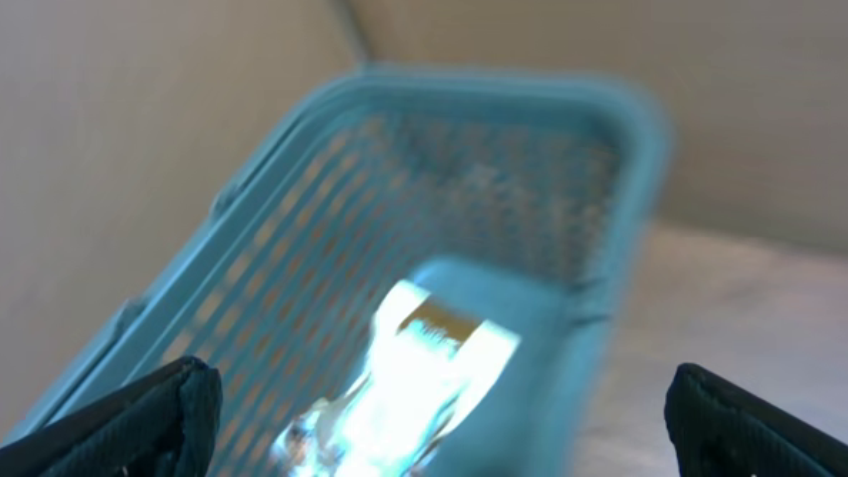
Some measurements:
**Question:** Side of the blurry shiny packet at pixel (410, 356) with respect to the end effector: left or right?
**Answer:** left

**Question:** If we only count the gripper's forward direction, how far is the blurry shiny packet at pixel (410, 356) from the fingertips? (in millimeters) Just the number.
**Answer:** 282

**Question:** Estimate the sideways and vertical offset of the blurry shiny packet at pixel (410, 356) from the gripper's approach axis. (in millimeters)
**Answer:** left: 28, down: 250

